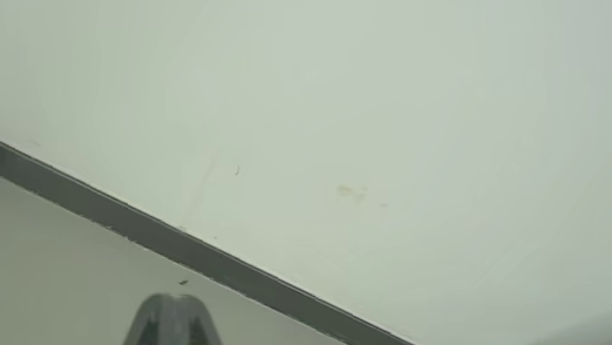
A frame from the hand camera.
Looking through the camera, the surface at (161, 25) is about 62cm away.
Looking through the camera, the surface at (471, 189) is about 69cm away.
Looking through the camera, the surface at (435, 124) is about 66cm away.
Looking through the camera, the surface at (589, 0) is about 60cm away.
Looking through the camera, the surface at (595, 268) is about 73cm away.
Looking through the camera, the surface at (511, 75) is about 63cm away.
